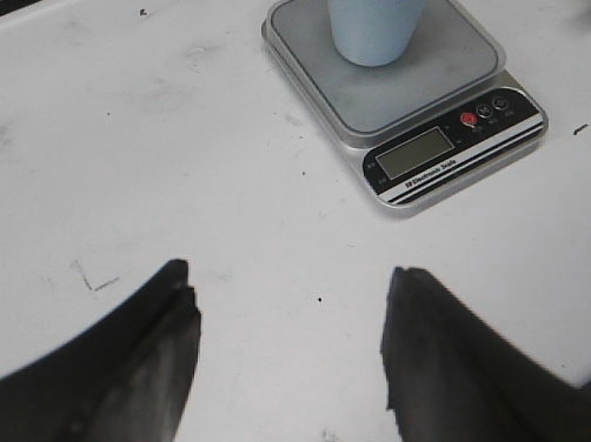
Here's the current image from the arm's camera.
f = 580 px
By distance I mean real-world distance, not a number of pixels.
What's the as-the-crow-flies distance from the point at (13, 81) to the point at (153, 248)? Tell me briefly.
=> About 19.8 cm, straight-line.
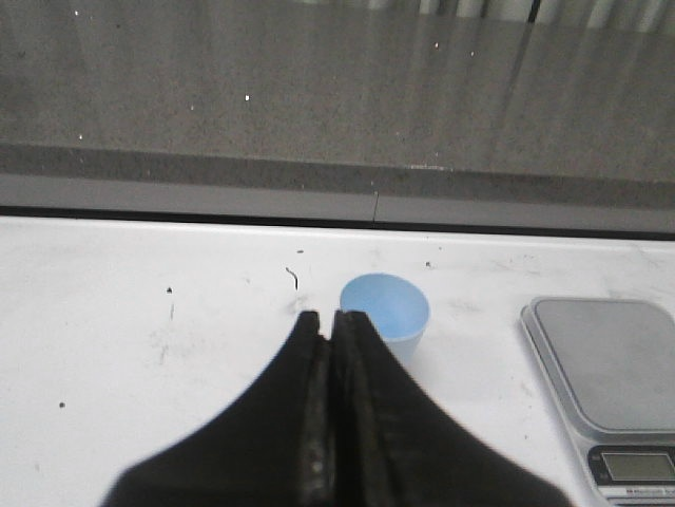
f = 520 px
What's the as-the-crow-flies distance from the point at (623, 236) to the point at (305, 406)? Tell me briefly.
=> About 70.3 cm, straight-line.
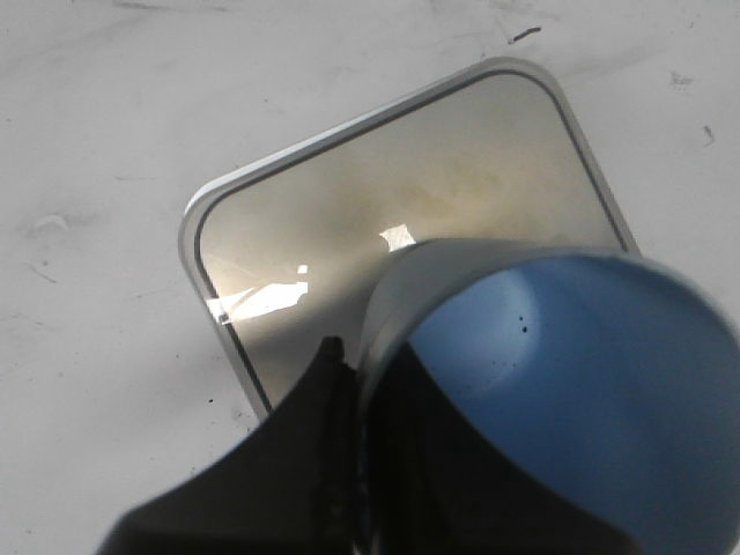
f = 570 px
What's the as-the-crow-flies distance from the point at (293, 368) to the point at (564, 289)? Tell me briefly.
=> About 9.4 cm, straight-line.
